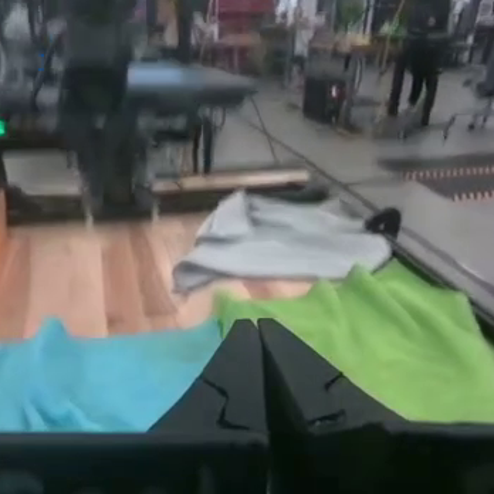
**Robot, how far are your fingertips from the green towel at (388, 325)?**
44.5 centimetres

**Robot, how far are your fingertips from the teal cloth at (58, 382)?**
35.8 centimetres

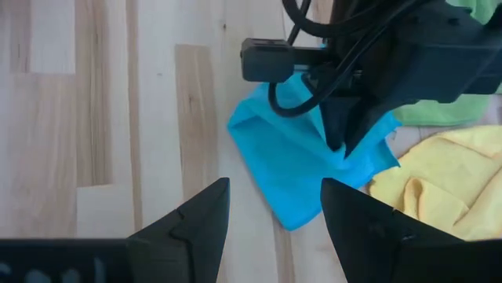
**Robot, how far are your fingertips from the teal cloth at (290, 158)?**
16.7 centimetres

**Robot, how far are your fingertips from the green towel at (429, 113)?**
36.4 centimetres

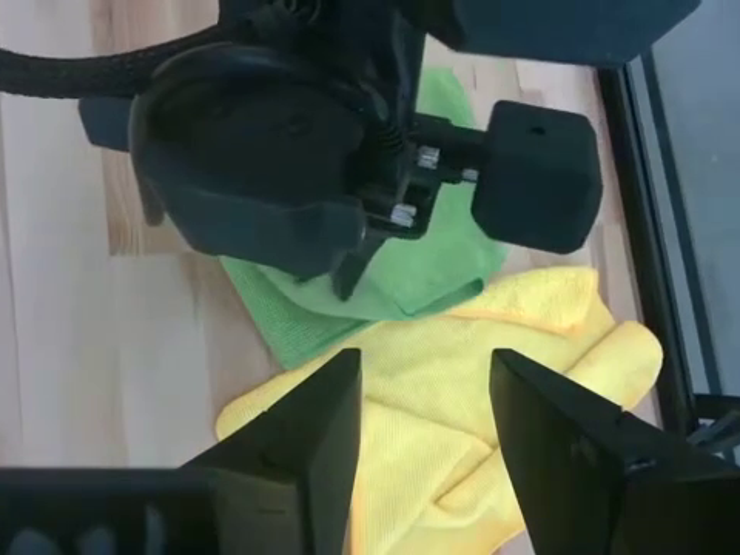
**Robot, how far are your fingertips from the green towel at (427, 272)?**
22.4 centimetres

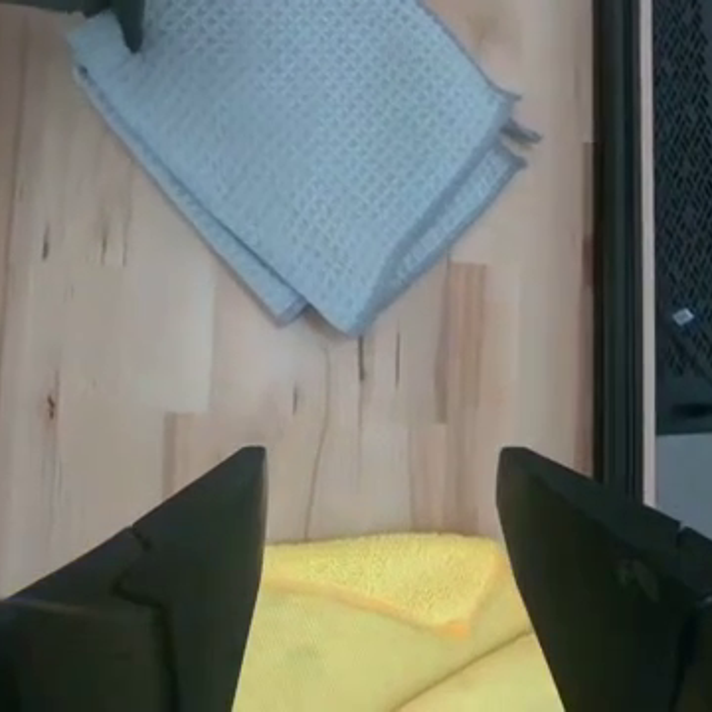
**Robot, how far are your fingertips from the light grey towel at (305, 111)?**
28.2 centimetres

